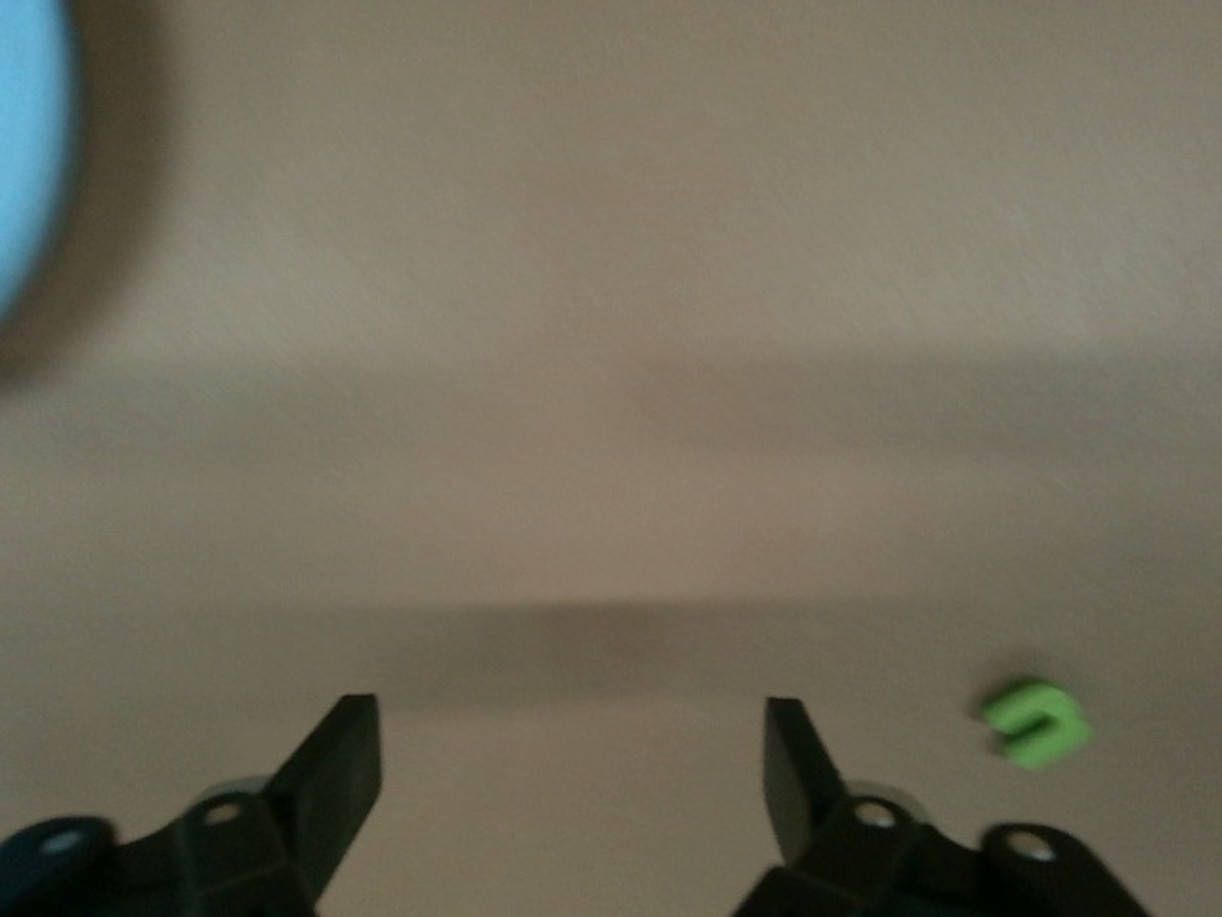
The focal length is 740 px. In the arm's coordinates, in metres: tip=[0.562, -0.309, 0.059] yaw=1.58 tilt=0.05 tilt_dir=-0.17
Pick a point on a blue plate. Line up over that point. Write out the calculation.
Blue plate: pixel (29, 155)
Spot straight below the gripper: (585, 640)
Offset right in the picture ≈ -0.138 m
Offset up in the picture ≈ 0.140 m
Picture right, in the arm's axes = (cos(yaw), sin(yaw)) = (cos(1.58), sin(1.58)) = (-0.009, 1.000)
Picture up, in the arm's axes = (-sin(yaw), cos(yaw)) = (-1.000, -0.009)
Move = offset right × picture right + offset up × picture up = -0.138 × (-0.009, 1.000) + 0.140 × (-1.000, -0.009) = (-0.139, -0.139) m
New position = tip + move = (0.562, -0.309) + (-0.139, -0.139) = (0.423, -0.448) m
Distance to move = √((-0.139)² + (-0.139)²) = 0.197 m
Lined up before moving (within 0.02 m)? 0.197 ≥ 0.02, so no
